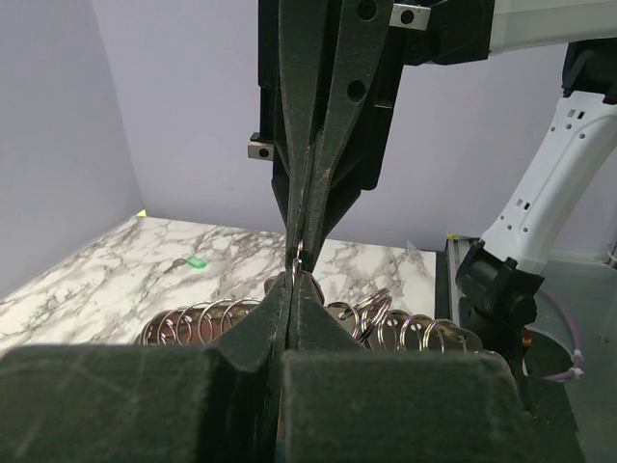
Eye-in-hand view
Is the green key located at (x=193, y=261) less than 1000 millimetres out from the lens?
yes
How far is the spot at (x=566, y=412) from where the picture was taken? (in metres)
Estimated at 0.428 metres.
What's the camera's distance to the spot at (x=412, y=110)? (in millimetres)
Roughly 687 millimetres.
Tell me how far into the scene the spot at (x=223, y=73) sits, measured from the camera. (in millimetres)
Approximately 751 millimetres.
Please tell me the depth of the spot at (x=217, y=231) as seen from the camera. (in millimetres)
Approximately 847 millimetres.
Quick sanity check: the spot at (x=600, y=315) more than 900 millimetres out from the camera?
no
